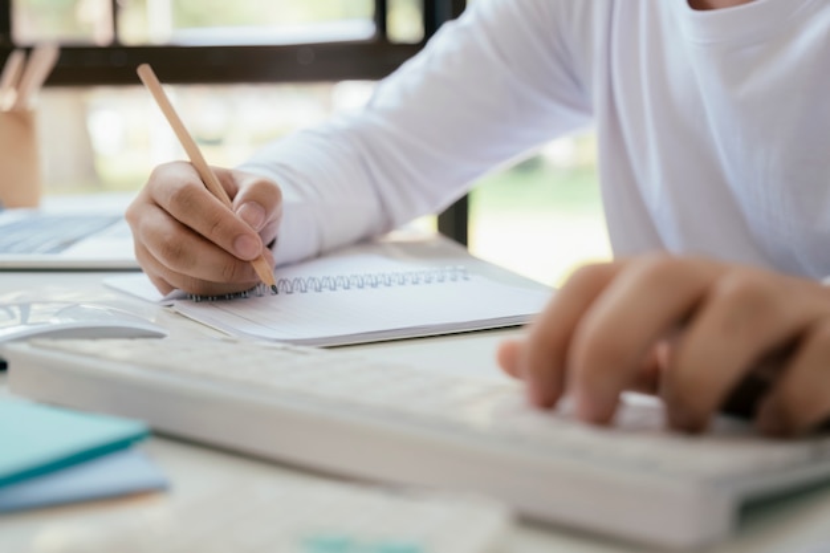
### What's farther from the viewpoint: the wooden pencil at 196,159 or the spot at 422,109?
The spot at 422,109, it's more distant.

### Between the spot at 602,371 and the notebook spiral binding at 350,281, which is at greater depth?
The notebook spiral binding at 350,281 is farther.

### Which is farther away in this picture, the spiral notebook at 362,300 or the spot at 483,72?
The spot at 483,72 sits farther back.

